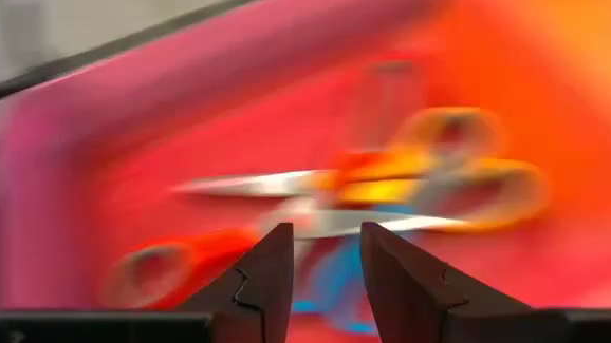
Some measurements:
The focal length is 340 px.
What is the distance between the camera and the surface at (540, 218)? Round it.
Estimated at 18 centimeters.
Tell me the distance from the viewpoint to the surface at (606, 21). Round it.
About 23 centimeters.
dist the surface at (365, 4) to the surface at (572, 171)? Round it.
Estimated: 15 centimeters.
